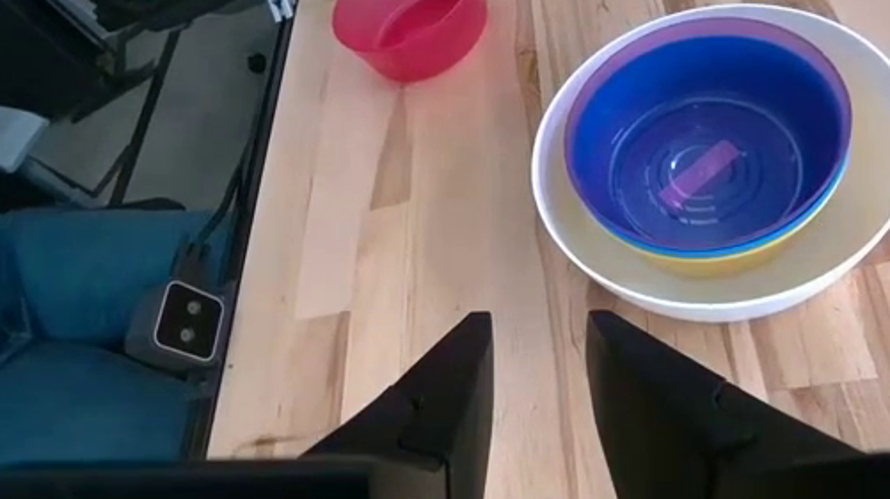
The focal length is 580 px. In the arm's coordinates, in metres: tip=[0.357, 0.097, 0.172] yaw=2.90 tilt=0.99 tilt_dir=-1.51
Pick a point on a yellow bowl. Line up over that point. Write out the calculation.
Yellow bowl: at (748, 256)
Where the gripper would land: (686, 482)
Offset right in the picture ≈ 0.044 m
Offset up in the picture ≈ 0.068 m
Picture right, in the arm's axes = (cos(yaw), sin(yaw)) = (cos(2.90), sin(2.90)) = (-0.971, 0.239)
Picture up, in the arm's axes = (-sin(yaw), cos(yaw)) = (-0.239, -0.971)
Move = offset right × picture right + offset up × picture up = 0.044 × (-0.971, 0.239) + 0.068 × (-0.239, -0.971) = (-0.059, -0.056) m
Goal = tip + move = (0.357, 0.097) + (-0.059, -0.056) = (0.298, 0.041) m
Distance to move = √((-0.059)² + (-0.056)²) = 0.081 m
Already lined up (within 0.02 m)? 0.081 ≥ 0.02, so no
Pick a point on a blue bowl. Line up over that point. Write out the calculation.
Blue bowl: at (642, 126)
Where the gripper would land: (686, 482)
Offset right in the picture ≈ 0.011 m (measured in the arm's xy plane; from this camera angle, the point appears left of the landing spot)
Offset up in the picture ≈ 0.162 m
Picture right, in the arm's axes = (cos(yaw), sin(yaw)) = (cos(2.90), sin(2.90)) = (-0.971, 0.239)
Picture up, in the arm's axes = (-sin(yaw), cos(yaw)) = (-0.239, -0.971)
Move = offset right × picture right + offset up × picture up = 0.011 × (-0.971, 0.239) + 0.162 × (-0.239, -0.971) = (-0.049, -0.155) m
Goal = tip + move = (0.357, 0.097) + (-0.049, -0.155) = (0.308, -0.058) m
Distance to move = √((-0.049)² + (-0.155)²) = 0.163 m
Already lined up (within 0.02 m)? 0.163 ≥ 0.02, so no
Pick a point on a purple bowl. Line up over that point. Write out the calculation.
Purple bowl: at (748, 34)
Where the gripper would land: (686, 482)
Offset right in the picture ≈ 0.069 m
Offset up in the picture ≈ 0.181 m
Picture right, in the arm's axes = (cos(yaw), sin(yaw)) = (cos(2.90), sin(2.90)) = (-0.971, 0.239)
Picture up, in the arm's axes = (-sin(yaw), cos(yaw)) = (-0.239, -0.971)
Move = offset right × picture right + offset up × picture up = 0.069 × (-0.971, 0.239) + 0.181 × (-0.239, -0.971) = (-0.110, -0.159) m
Goal = tip + move = (0.357, 0.097) + (-0.110, -0.159) = (0.247, -0.062) m
Distance to move = √((-0.110)² + (-0.159)²) = 0.193 m
Already lined up (within 0.02 m)? 0.193 ≥ 0.02, so no
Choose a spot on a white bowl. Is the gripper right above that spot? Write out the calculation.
White bowl: at (889, 180)
Where the gripper would land: (686, 482)
Offset right in the picture ≈ 0.099 m
Offset up in the picture ≈ 0.091 m
Picture right, in the arm's axes = (cos(yaw), sin(yaw)) = (cos(2.90), sin(2.90)) = (-0.971, 0.239)
Picture up, in the arm's axes = (-sin(yaw), cos(yaw)) = (-0.239, -0.971)
Move = offset right × picture right + offset up × picture up = 0.099 × (-0.971, 0.239) + 0.091 × (-0.239, -0.971) = (-0.118, -0.065) m
Goal = tip + move = (0.357, 0.097) + (-0.118, -0.065) = (0.239, 0.032) m
Distance to move = √((-0.118)² + (-0.065)²) = 0.135 m
Lined up (within 0.02 m)? 0.135 ≥ 0.02, so no
